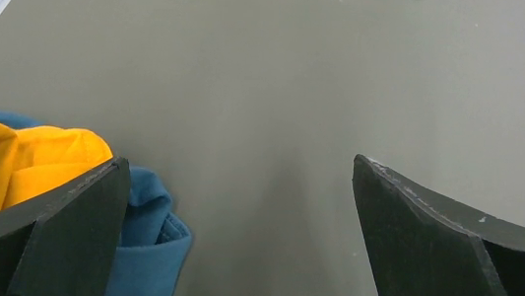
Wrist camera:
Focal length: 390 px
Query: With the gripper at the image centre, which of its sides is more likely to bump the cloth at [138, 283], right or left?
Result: left
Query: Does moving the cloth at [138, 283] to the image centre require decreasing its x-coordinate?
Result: no
